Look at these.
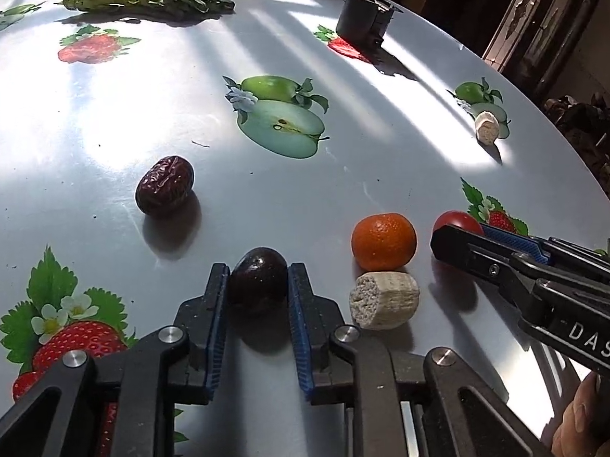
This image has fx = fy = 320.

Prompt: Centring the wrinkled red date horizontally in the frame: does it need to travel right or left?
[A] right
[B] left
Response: [A]

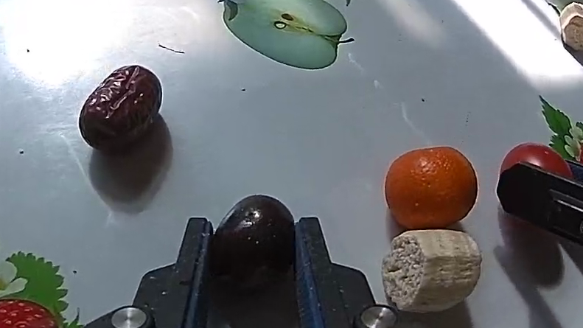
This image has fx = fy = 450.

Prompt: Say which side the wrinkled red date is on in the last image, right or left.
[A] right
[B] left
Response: [B]

